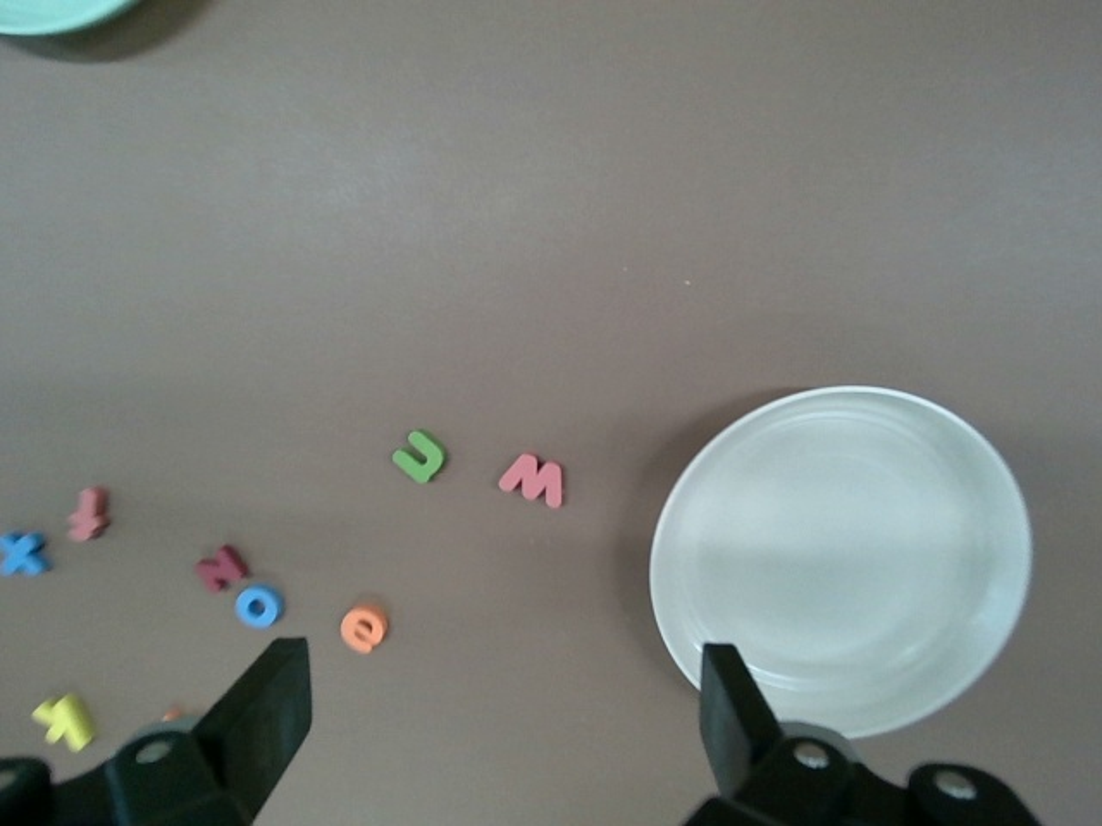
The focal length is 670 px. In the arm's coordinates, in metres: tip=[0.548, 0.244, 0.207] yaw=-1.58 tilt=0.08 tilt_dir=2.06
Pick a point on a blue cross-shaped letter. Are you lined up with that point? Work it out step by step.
Blue cross-shaped letter: at (21, 546)
Where the gripper would land: (557, 466)
Gap right in the image ≈ -0.320 m
Gap up in the image ≈ -0.049 m
Image right, in the arm's axes = (cos(yaw), sin(yaw)) = (cos(-1.58), sin(-1.58)) = (-0.009, -1.000)
Image up, in the arm's axes = (-sin(yaw), cos(yaw)) = (1.000, -0.009)
Move = gap right · image right + gap up · image up = -0.320 · (-0.009, -1.000) + (-0.049) · (1.000, -0.009) = (-0.046, 0.320) m
Goal = tip + move = (0.548, 0.244) + (-0.046, 0.320) = (0.502, 0.564) m
Distance to move = √((-0.046)² + 0.320²) = 0.323 m
Lined up (within 0.02 m)? 0.323 ≥ 0.02, so no
